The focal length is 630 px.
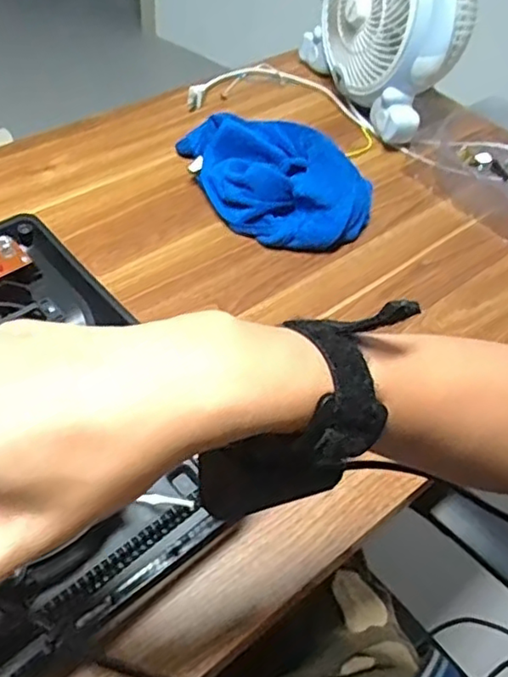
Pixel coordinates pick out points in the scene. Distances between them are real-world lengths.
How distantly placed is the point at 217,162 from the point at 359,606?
0.48m

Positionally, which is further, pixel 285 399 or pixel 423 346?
pixel 423 346

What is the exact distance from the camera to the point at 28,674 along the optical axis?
0.39 meters

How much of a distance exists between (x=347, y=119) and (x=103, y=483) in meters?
0.74

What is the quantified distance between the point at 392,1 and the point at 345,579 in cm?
65.7

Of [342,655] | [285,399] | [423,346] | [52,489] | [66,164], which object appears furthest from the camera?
[66,164]

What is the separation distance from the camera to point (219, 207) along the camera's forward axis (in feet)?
2.25

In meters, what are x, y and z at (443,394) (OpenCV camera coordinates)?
(0.084, 0.024, 0.282)

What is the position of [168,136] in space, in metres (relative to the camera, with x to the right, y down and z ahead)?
(-0.106, -0.253, 0.776)

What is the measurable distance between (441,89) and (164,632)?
2.751 ft

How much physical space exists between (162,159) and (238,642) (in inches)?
21.05

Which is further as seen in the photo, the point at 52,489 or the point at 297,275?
the point at 297,275

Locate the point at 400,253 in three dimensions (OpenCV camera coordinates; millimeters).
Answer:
(153, -90, 656)

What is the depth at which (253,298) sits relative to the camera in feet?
2.00

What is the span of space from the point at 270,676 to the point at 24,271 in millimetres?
412

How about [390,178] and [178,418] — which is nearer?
[178,418]

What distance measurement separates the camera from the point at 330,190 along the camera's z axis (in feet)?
2.15

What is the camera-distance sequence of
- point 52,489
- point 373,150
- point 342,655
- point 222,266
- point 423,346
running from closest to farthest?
point 52,489
point 423,346
point 342,655
point 222,266
point 373,150

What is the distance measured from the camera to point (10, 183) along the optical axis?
69.6 cm

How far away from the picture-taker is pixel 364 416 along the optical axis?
0.26 m

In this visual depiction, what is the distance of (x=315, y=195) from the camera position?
0.66m

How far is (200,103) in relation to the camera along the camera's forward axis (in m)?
0.83

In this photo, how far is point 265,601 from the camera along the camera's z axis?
0.44 m
